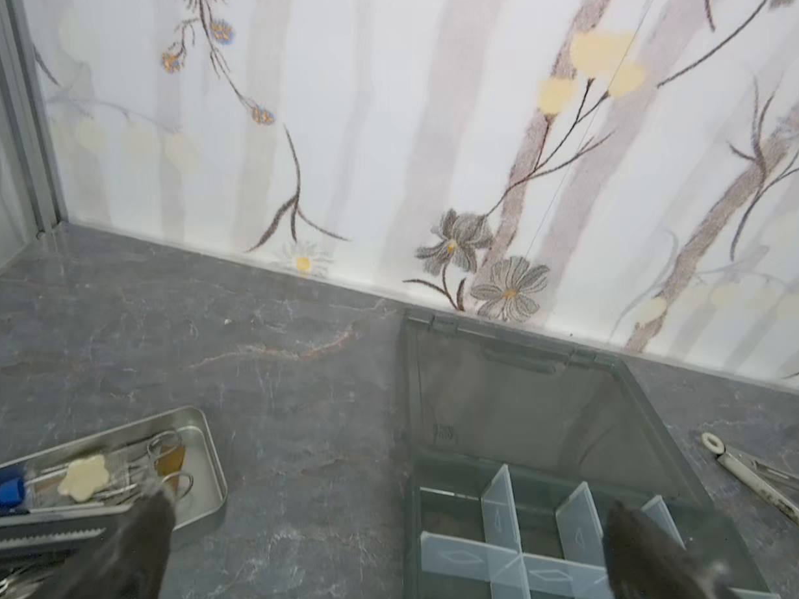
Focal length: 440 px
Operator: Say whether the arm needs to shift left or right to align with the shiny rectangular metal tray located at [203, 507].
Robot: left
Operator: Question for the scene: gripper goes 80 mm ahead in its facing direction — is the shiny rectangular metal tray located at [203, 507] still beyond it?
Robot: yes
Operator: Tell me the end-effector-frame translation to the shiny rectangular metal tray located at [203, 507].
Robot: left by 134 mm / down by 212 mm / forward by 159 mm
